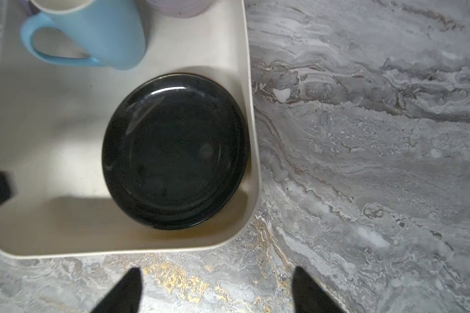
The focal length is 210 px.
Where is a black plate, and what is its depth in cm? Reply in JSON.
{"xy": [175, 151], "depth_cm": 22.7}
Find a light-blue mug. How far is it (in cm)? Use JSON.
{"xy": [85, 6], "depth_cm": 18.3}
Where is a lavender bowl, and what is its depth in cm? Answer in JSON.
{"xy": [183, 2], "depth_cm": 23.6}
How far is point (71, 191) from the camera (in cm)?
26.2
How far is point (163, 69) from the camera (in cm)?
27.9
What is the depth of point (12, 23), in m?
0.23
